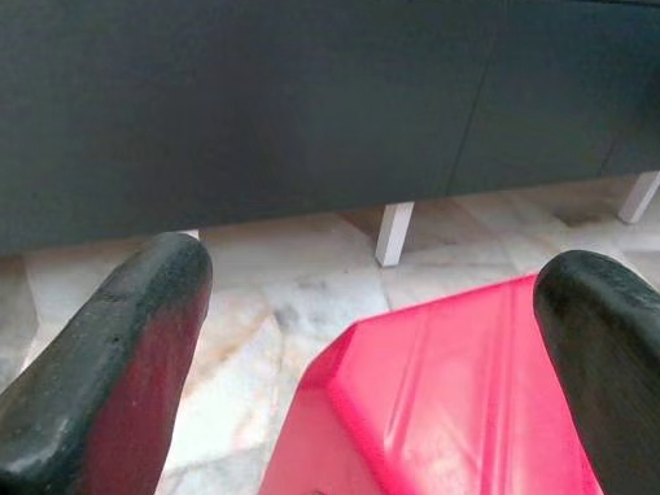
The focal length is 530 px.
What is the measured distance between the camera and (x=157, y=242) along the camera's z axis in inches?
3.77

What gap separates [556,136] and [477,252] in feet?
1.088

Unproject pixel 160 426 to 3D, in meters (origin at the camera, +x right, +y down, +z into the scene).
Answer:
(-0.025, 0.027, 0.079)

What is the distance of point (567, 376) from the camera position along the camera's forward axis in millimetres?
91

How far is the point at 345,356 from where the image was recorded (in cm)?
29.2

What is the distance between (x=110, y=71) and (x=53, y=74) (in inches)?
2.20

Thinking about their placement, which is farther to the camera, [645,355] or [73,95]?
[73,95]

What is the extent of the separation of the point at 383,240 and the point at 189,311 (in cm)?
98.5

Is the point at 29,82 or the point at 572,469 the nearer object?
the point at 572,469

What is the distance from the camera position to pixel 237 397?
0.798 meters

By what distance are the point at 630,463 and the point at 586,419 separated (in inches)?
0.47

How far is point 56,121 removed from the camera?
578 mm

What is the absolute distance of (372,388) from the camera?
0.904 ft

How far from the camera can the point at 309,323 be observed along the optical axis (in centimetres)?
93.9

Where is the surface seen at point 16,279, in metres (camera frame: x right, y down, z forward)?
(-0.554, 0.056, 0.927)

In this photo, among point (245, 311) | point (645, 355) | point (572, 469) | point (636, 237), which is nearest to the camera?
point (645, 355)

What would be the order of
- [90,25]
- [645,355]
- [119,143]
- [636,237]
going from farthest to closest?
[636,237] > [119,143] > [90,25] > [645,355]

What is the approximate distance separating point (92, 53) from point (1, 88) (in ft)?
0.316

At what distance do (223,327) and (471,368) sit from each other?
668 mm

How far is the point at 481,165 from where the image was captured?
35.25 inches

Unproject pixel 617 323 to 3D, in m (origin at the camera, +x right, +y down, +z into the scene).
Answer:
(0.041, 0.011, 0.074)

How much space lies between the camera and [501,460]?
24.7cm

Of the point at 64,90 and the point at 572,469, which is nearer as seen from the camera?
the point at 572,469
